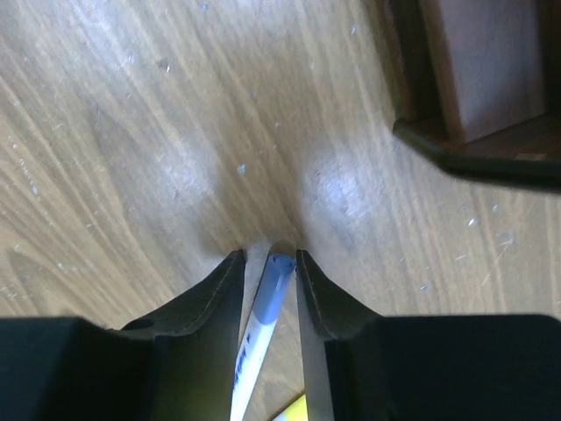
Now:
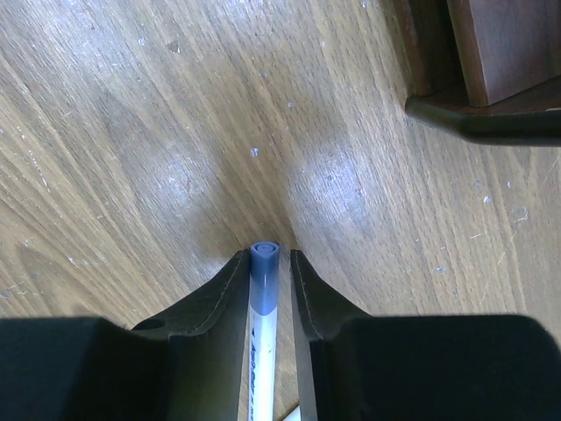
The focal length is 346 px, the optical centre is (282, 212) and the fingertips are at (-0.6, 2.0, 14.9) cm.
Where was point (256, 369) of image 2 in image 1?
[242, 375]
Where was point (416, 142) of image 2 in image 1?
[403, 164]
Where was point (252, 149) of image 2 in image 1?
[240, 166]
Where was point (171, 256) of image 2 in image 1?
[158, 266]
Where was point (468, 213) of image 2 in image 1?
[453, 235]
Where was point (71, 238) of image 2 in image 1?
[60, 244]
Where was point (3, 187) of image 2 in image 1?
out of view
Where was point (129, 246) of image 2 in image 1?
[117, 255]
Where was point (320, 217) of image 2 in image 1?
[305, 235]
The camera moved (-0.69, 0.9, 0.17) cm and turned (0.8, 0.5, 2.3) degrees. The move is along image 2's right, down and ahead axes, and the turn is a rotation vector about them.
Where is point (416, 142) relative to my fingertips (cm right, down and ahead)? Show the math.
In image 1: (403, 164)
Lens distortion: small
Corrected for the turn = (403, 164) rotated by (-0.8, -0.5, -2.3) degrees = (397, 164)
Disparity in y = 164 - 142 = 22 px
Pixels from centre = 164 - 212 = -48 px
Depth = (focal length · move down - pixels from centre · move ahead) / disparity = (346 · 0.9 - (-48) · 0.17) / 22 = (311.4 - (-8.16)) / 22 = 319.56 / 22 = 14.5 cm
Right of the camera = (x - centre x) · depth / focal length = (416 - 282) · 14.5 / 346 = 5.6 cm
Down from the camera = (y - centre y) · depth / focal length = (142 - 212) · 14.5 / 346 = -2.9 cm
Offset = (right, down, depth) - fingertips = (5.6, -2.9, 14.5) - (-0.6, 2.0, 14.9) = (6.2, -4.9, -0.4) cm
Between the fingers? no
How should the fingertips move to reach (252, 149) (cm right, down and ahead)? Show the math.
In image 1: (240, 166)
Lens distortion: small
Corrected for the turn = (240, 166) rotated by (-0.8, -0.5, -2.3) degrees = (235, 173)
Disparity in y = 173 - 149 = 24 px
Pixels from centre = 173 - 212 = -39 px
Depth = (focal length · move down - pixels from centre · move ahead) / disparity = (346 · 0.9 - (-39) · 0.17) / 24 = (311.4 - (-6.63)) / 24 = 318.03 / 24 = 13.3 cm
Right of the camera = (x - centre x) · depth / focal length = (252 - 282) · 13.3 / 346 = -1.2 cm
Down from the camera = (y - centre y) · depth / focal length = (149 - 212) · 13.3 / 346 = -2.4 cm
Offset = (right, down, depth) - fingertips = (-1.2, -2.4, 13.3) - (-0.6, 2.0, 14.9) = (-0.6, -4.4, -1.6) cm
Between the fingers? no
